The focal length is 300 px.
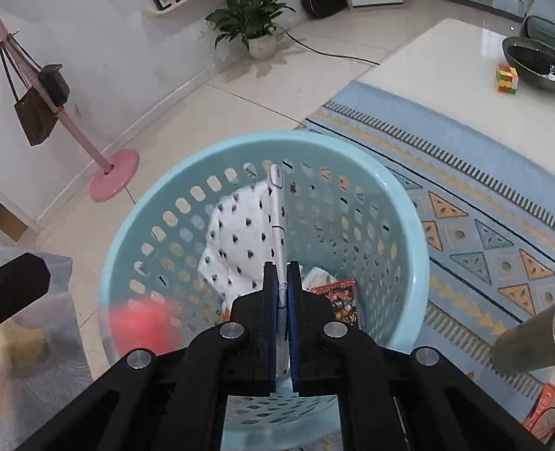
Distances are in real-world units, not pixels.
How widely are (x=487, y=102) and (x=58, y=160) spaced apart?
1.982 metres

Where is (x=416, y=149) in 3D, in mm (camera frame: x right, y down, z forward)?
(270, -144, 515)

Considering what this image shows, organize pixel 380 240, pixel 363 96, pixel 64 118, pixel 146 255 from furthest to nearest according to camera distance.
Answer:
pixel 64 118 > pixel 363 96 > pixel 146 255 > pixel 380 240

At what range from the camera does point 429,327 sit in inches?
14.14

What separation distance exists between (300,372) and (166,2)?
1850 millimetres

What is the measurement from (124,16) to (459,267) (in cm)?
181.5

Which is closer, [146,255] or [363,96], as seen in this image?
[146,255]

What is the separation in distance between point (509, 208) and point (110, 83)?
183.0cm

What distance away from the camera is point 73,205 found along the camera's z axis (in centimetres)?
146.9

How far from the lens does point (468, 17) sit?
1482 millimetres

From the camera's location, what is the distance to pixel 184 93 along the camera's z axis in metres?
1.681

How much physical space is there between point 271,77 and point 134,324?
159.9 cm

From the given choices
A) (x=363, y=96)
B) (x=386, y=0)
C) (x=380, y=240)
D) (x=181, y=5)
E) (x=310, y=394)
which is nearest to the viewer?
(x=310, y=394)

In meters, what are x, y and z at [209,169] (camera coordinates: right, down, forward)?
(-0.069, -0.056, 0.289)

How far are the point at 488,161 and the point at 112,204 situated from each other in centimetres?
153.3

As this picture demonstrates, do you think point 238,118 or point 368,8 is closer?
point 238,118

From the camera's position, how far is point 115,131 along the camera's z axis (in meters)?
1.537

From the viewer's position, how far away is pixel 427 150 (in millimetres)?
507

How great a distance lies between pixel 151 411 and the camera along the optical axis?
0.179 ft

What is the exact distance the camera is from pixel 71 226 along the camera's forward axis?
54.06 inches

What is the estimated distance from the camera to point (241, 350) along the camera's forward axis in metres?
0.075

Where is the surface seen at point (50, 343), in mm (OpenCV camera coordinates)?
(-164, 89, 154)

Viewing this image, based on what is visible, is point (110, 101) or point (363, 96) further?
point (110, 101)
